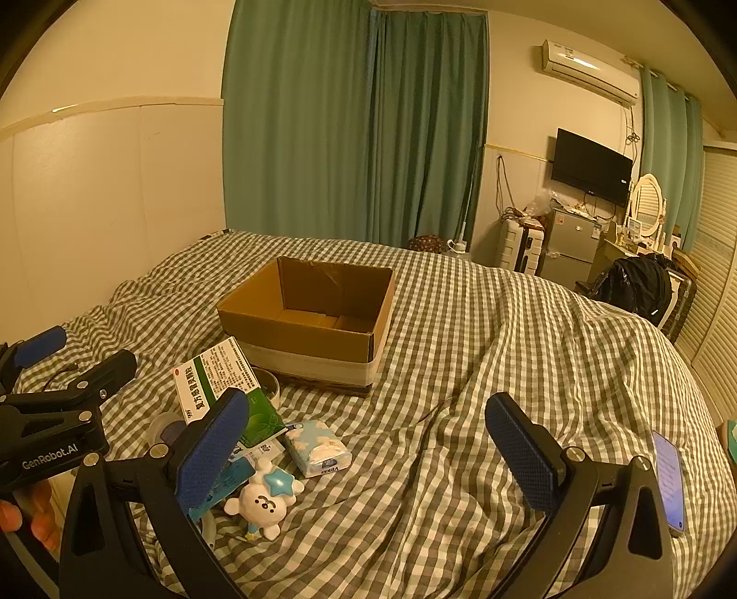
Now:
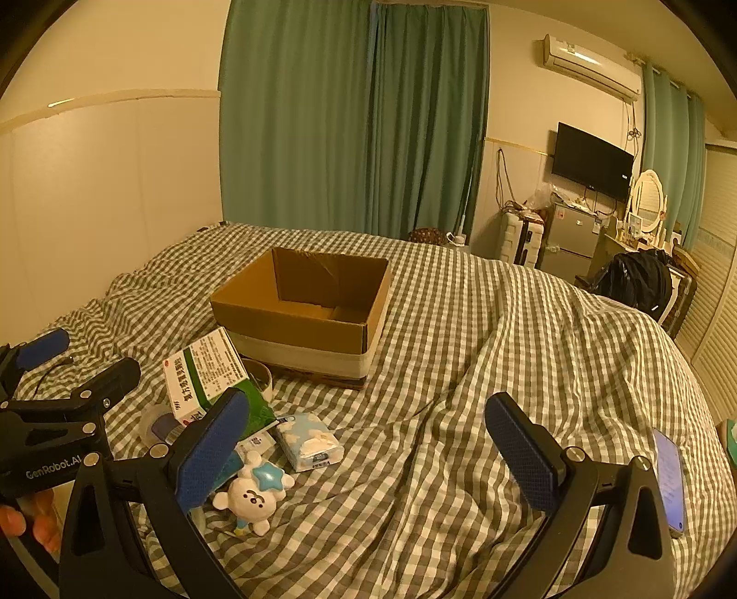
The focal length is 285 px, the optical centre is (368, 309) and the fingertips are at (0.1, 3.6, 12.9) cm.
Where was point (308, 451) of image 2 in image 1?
[317, 457]
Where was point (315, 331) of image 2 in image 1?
[322, 340]
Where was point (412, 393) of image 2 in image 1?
[416, 400]
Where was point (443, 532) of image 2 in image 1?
[449, 534]
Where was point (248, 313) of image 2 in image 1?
[255, 322]
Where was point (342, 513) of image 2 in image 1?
[351, 517]
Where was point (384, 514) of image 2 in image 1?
[392, 517]
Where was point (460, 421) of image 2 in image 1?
[464, 427]
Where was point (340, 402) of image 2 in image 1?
[346, 410]
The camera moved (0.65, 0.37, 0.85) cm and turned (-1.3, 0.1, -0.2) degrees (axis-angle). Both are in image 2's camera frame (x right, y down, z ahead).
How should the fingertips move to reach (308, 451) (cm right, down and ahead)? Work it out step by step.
In image 1: (317, 457)
Lens distortion: too large to triangulate
Estimated depth ≈ 23.5 cm
Right of the camera ≈ -5.5 cm
Down from the camera ≈ 13.0 cm
From the fingertips = (right, down, depth) - fingertips = (-5.5, 13.0, 23.5) - (0.1, 3.6, 12.9) = (-5.6, 9.4, 10.6) cm
Would the fingertips close on that exact spot? no
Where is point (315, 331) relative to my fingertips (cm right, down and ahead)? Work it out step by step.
In image 1: (322, 340)
Lens distortion: small
Corrected for the turn = (322, 340) rotated by (1.3, -0.1, 0.2) degrees = (321, 333)
Shift in x = 321 - 315 = 6 px, too small to triangulate
Estimated depth ≈ 32.1 cm
Right of the camera = (x - centre x) * depth / focal length = (315 - 368) * 32.1 / 285 = -6.0 cm
Down from the camera = (y - centre y) * depth / focal length = (331 - 309) * 32.1 / 285 = 2.5 cm
From the fingertips = (right, down, depth) - fingertips = (-6.0, 2.5, 32.1) - (0.1, 3.6, 12.9) = (-6.1, -1.1, 19.2) cm
Would the fingertips close on that exact spot? no
